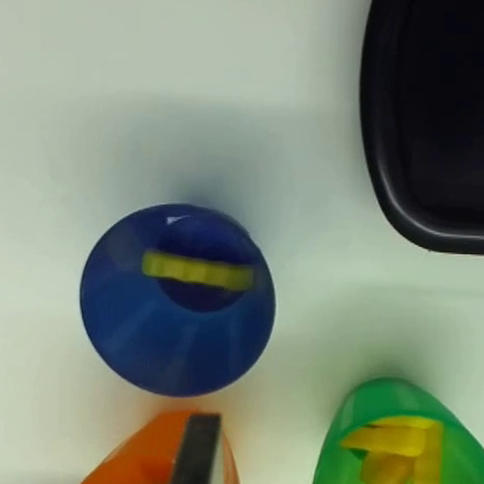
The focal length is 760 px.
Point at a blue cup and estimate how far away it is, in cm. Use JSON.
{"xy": [178, 332], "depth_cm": 36.3}
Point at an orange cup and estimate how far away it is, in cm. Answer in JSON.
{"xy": [137, 466], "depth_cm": 33.1}
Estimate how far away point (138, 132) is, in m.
0.351
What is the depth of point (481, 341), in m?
0.373
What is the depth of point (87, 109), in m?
0.349
